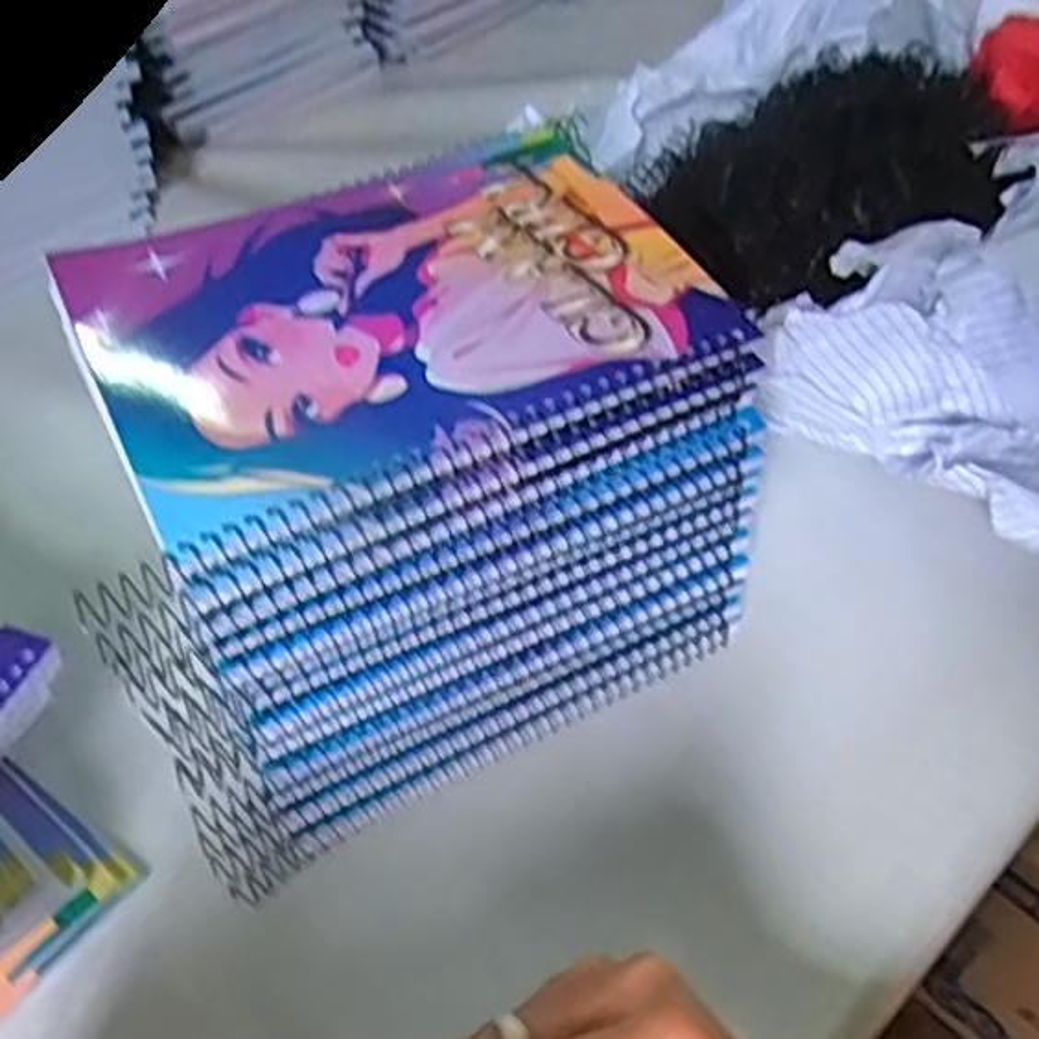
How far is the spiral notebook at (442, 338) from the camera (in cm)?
36.3
